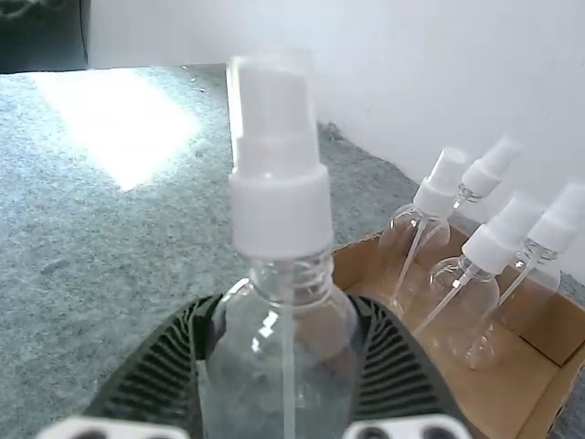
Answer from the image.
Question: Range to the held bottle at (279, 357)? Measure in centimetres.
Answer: 10.7 cm.

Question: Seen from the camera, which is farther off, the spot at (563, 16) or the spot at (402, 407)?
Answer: The spot at (563, 16).

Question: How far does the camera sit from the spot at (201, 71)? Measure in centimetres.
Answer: 58.6 cm.

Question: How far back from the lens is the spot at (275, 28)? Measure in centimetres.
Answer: 62.3 cm.

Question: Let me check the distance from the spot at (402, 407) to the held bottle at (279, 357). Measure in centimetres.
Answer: 3.4 cm.

